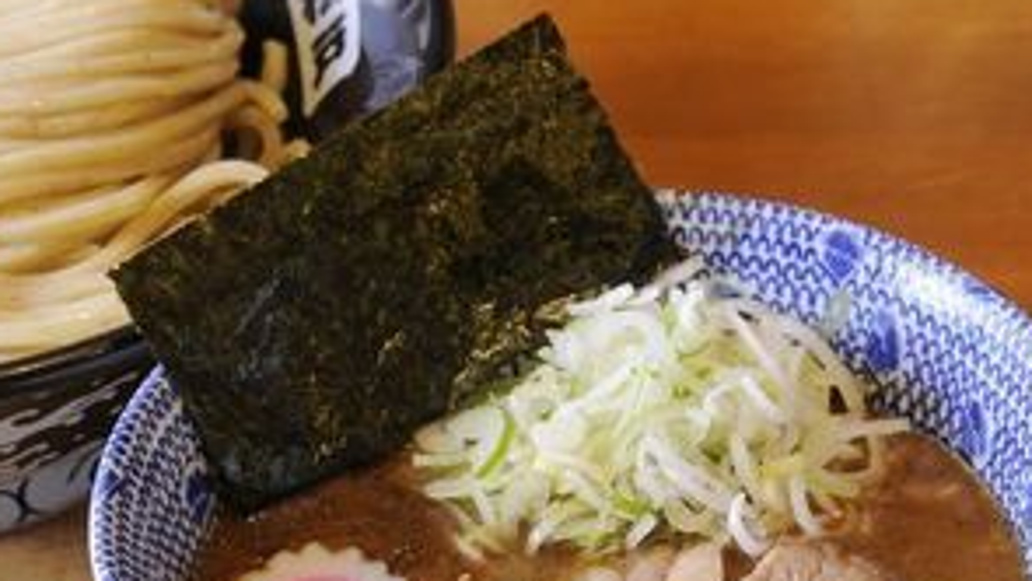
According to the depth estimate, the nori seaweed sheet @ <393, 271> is 541 mm from the camera.
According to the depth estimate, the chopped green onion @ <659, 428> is 513 mm from the camera.
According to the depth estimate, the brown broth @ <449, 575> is 510 mm from the camera.
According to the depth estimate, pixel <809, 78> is 693 mm from the camera.
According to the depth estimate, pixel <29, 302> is 585 mm from the camera.
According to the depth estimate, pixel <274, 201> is 530 mm from the camera.
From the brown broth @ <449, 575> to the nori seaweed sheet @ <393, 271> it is 61 mm.
